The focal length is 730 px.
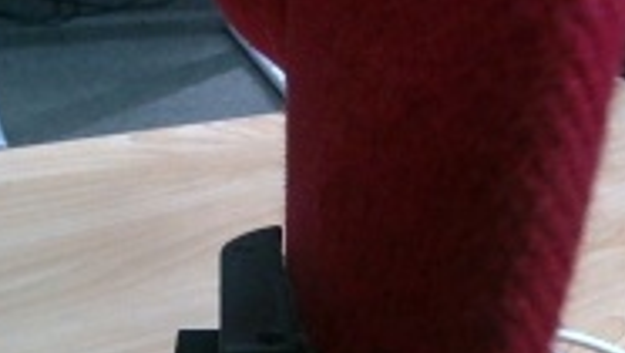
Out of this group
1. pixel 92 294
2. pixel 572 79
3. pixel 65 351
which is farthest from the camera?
pixel 92 294

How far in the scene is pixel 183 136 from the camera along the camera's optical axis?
493 millimetres

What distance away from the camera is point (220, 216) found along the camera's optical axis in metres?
0.431

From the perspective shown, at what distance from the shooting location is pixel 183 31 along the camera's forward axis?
1.946 m

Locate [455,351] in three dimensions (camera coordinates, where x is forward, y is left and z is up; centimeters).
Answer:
(6.2, -1.2, -1.5)

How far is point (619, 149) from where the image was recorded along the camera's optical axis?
1.999 feet

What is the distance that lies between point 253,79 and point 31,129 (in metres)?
0.570

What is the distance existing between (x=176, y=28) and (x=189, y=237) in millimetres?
1636

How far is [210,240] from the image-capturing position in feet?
1.350

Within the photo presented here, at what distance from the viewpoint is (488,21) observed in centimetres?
5.4

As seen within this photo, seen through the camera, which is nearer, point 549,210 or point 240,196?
point 549,210

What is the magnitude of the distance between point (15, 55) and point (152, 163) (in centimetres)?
138.3

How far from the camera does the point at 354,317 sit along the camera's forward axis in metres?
0.070

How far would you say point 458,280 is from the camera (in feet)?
0.197

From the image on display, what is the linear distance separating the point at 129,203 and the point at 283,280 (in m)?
0.345

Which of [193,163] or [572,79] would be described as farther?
[193,163]

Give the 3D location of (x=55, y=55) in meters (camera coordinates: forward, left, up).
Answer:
(1.718, 0.610, 0.285)

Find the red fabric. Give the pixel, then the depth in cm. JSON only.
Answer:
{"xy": [438, 200], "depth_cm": 6.0}
